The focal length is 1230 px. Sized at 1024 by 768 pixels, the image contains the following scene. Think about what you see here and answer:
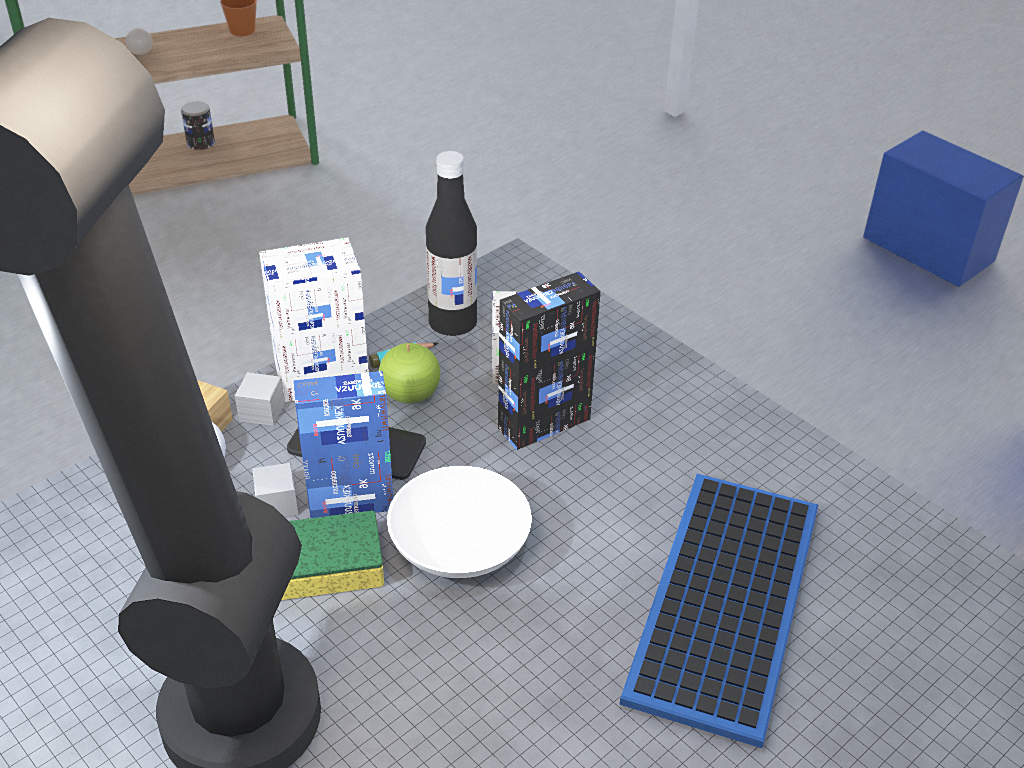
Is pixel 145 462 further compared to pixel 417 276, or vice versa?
pixel 417 276

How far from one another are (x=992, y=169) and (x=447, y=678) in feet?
7.249

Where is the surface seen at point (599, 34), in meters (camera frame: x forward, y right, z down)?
(3.887, 0.276, -1.101)

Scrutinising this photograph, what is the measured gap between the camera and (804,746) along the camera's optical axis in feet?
3.561

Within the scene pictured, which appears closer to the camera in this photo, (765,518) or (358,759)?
(358,759)

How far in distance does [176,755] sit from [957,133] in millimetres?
3040

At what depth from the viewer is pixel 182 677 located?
96.4 centimetres

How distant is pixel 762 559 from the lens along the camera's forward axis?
4.016 feet

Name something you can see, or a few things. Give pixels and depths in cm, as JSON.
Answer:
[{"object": "box", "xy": [345, 443], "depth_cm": 121.2}]

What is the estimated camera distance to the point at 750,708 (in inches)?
43.21

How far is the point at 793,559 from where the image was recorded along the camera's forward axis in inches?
48.22

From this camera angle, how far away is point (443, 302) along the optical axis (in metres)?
1.474

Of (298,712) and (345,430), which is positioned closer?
(298,712)

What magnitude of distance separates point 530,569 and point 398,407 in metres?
0.279

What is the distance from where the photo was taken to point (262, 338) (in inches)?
107.35

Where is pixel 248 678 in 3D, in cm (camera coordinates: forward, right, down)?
(100.2, -21.4, 23.9)

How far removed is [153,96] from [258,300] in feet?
6.931

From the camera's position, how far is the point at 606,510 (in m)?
1.293
